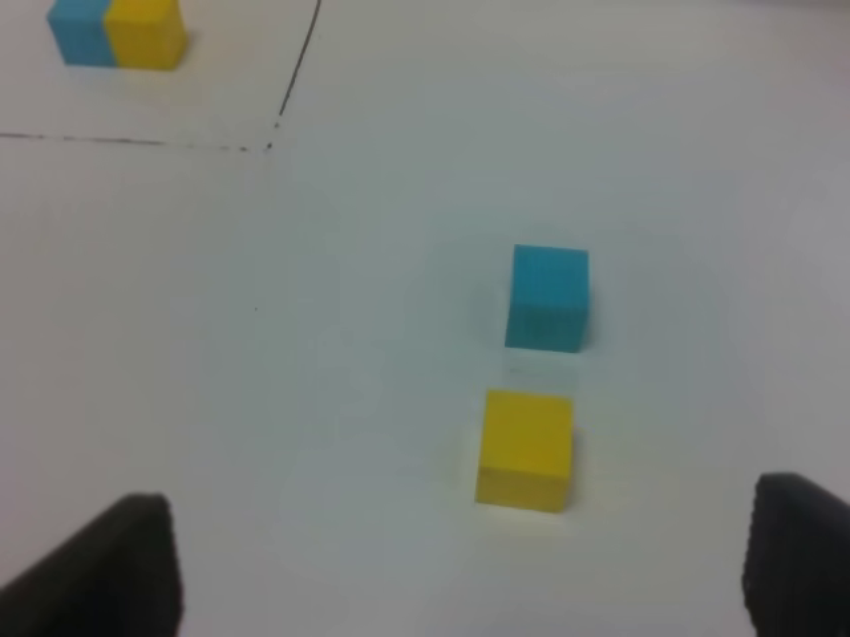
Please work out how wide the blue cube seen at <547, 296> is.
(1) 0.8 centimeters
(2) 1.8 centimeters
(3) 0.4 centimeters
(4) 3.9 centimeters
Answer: (4) 3.9 centimeters
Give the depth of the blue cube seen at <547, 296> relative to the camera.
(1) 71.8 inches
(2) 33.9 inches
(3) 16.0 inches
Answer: (3) 16.0 inches
